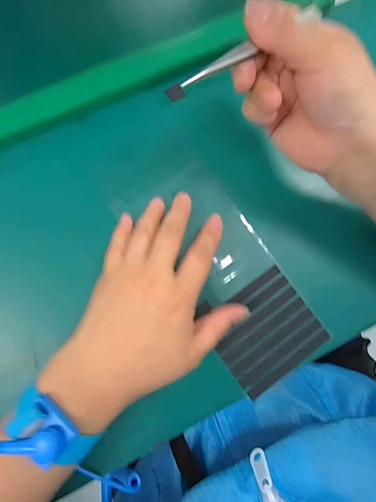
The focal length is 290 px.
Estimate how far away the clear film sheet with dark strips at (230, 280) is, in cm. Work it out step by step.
Edges: (135, 160), (291, 370)
Physical size ≈ 24.6 cm
Apparent size = sqrt((291 - 135)^2 + (370 - 160)^2) = 262 px
Depth = focal length * physical size / apparent size = 290 * 24.6 / 262 = 27.2 cm
